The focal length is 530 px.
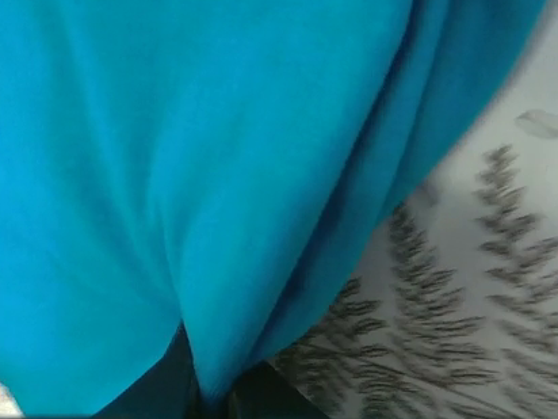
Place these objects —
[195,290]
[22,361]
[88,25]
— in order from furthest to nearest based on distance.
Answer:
1. [22,361]
2. [88,25]
3. [195,290]

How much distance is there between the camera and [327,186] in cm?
10.3

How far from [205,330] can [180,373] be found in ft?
0.050

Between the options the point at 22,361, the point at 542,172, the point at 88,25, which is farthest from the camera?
the point at 22,361

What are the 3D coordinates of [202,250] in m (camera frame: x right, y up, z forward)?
(-0.017, -0.009, 0.116)

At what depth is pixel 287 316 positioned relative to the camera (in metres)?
0.115

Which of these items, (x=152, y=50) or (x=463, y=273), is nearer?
(x=463, y=273)

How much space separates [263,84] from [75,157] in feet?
0.234

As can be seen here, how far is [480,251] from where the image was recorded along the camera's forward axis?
4.06 inches

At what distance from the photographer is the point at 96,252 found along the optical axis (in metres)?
0.156

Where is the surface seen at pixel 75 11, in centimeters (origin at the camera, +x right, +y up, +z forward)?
(-5.5, 5.3, 14.2)

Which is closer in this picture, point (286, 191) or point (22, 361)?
point (286, 191)

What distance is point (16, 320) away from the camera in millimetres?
184

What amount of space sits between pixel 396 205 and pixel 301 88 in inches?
1.16

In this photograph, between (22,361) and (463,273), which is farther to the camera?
(22,361)

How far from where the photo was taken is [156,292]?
0.147 metres

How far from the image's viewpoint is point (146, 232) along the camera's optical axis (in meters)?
0.138

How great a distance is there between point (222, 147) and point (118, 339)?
79 millimetres

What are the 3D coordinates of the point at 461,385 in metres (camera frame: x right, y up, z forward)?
(0.038, -0.037, 0.112)

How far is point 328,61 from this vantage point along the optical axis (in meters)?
0.101

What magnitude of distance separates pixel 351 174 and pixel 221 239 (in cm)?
3.0

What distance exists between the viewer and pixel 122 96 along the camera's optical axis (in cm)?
13.8

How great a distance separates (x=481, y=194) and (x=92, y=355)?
0.129m
